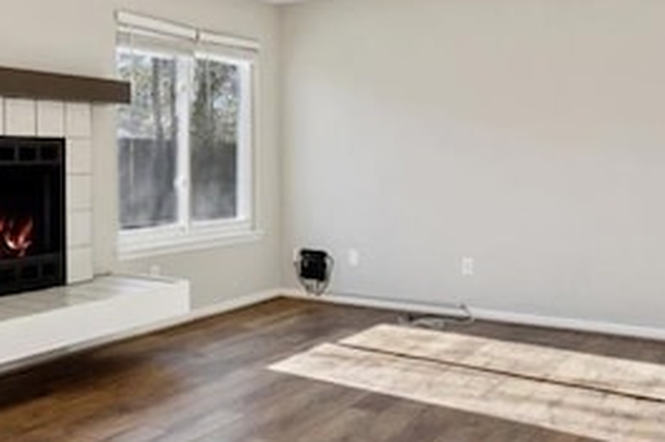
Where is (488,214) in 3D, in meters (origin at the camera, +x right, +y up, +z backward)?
(1.11, 0.06, -6.02)

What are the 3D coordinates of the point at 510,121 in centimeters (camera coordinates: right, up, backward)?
(125, 72, -589)

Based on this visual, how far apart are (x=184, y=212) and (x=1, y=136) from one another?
1814 mm

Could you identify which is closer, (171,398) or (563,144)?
(171,398)

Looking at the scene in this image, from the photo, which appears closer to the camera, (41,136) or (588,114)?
(41,136)

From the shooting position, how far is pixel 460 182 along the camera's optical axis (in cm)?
610

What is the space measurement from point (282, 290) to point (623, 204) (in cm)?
279

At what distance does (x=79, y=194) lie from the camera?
15.7 feet

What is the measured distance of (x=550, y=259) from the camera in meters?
5.83

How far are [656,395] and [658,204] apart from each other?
1607mm

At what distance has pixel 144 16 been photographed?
5.30 metres

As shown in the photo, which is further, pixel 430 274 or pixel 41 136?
pixel 430 274

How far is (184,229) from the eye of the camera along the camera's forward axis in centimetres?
587

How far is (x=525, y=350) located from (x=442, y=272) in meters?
1.19

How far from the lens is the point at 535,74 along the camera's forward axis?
19.0 feet

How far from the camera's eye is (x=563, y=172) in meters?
5.74

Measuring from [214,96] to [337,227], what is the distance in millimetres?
1455

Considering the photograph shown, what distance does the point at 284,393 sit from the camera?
13.7 ft

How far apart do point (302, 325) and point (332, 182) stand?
136cm

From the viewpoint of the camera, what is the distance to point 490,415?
3.91 m

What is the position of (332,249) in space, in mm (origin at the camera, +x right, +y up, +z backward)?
(-18, -223, -6666)
